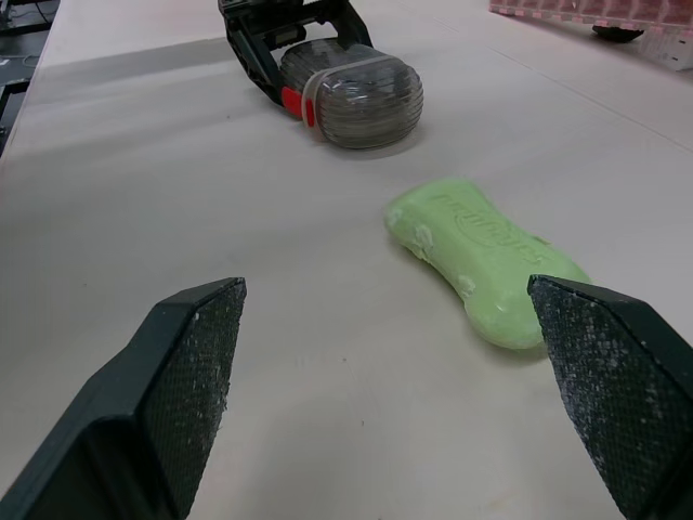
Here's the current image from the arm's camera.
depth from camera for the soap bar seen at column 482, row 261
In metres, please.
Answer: The depth is 0.147 metres.
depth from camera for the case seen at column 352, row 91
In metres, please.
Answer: The depth is 0.223 metres.
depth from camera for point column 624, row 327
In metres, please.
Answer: The depth is 0.069 metres.
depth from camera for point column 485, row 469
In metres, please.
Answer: The depth is 0.115 metres.
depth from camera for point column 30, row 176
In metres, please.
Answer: The depth is 0.239 metres.
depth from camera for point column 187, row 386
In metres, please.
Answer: The depth is 0.069 metres.
